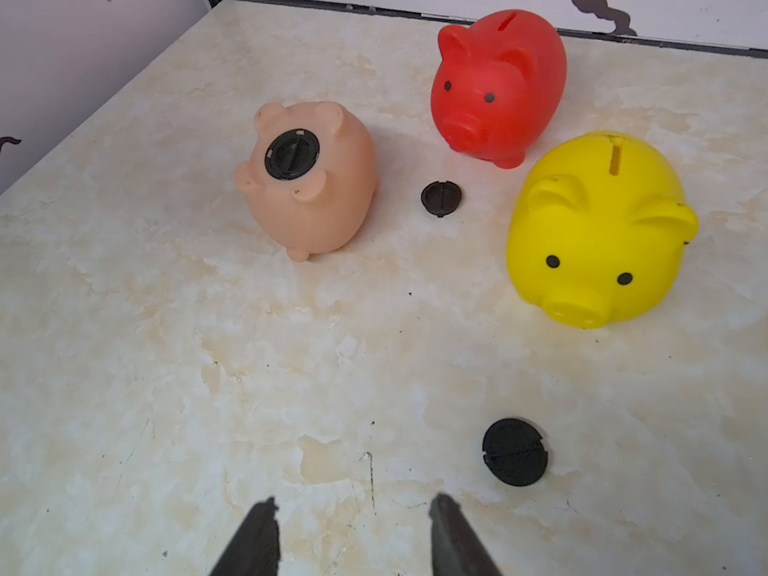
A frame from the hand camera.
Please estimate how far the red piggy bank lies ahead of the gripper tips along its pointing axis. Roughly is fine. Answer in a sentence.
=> Projected onto the approach axis, the distance from the fingertips to the red piggy bank comes to 12 in.
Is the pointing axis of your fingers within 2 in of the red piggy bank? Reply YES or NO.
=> NO
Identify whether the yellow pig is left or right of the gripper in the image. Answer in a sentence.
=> Aligning the TCP with the yellow pig requires a shift to the right.
